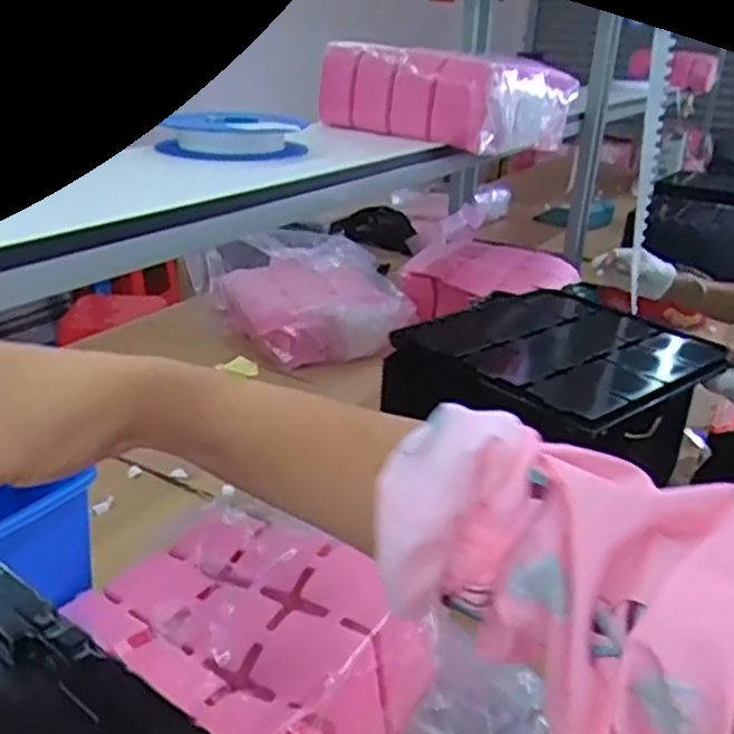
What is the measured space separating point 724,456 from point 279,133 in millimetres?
922

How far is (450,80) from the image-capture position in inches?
43.63

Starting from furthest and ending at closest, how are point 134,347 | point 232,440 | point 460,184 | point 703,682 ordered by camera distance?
point 460,184 > point 134,347 > point 232,440 > point 703,682

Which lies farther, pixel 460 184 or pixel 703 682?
pixel 460 184

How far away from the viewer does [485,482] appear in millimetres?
278

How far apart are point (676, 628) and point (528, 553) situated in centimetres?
5.9

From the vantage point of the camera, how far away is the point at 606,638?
0.267 m

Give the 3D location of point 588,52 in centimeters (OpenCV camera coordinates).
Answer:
(49.5, -70.3, 166.1)

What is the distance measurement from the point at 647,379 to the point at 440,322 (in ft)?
0.975

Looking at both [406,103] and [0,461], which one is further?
[406,103]

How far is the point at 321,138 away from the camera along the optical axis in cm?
123.8

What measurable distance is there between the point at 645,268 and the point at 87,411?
112.8cm

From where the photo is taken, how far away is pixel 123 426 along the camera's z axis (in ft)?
0.934

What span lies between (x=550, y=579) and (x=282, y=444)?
0.113 m

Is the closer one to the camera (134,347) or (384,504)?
(384,504)

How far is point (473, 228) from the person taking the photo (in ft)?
6.864

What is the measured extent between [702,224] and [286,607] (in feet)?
5.081

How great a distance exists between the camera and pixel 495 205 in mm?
2663

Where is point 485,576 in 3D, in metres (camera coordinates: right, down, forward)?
(0.045, 0.080, 0.284)

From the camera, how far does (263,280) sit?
1596 millimetres

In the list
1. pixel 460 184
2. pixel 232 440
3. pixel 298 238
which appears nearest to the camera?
pixel 232 440

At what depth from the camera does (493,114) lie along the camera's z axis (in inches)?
43.78

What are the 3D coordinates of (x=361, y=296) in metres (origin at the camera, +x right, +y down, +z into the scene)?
(-0.011, -0.151, 1.578)
